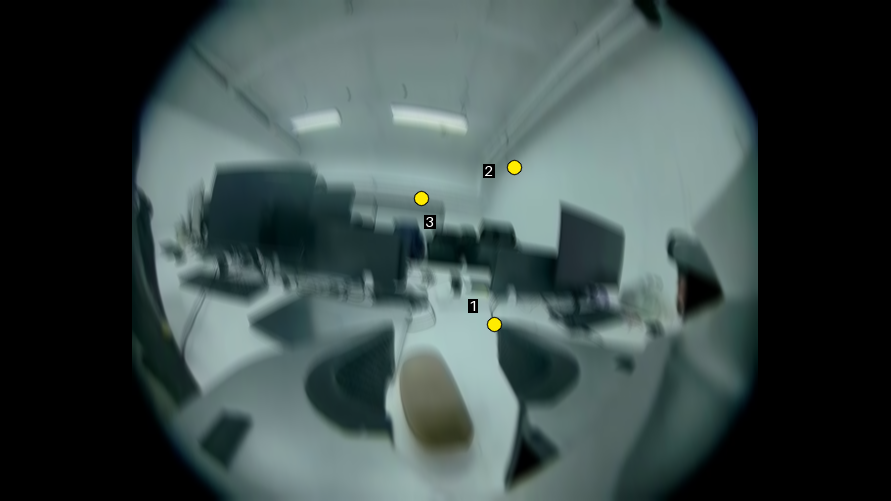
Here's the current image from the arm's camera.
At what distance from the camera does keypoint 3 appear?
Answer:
I'd estimate 11.2 feet.
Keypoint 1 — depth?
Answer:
Looks like 1.4 feet.
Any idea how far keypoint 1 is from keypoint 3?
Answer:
About 11.2 feet.
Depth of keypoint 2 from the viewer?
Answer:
It's 7.5 feet away.
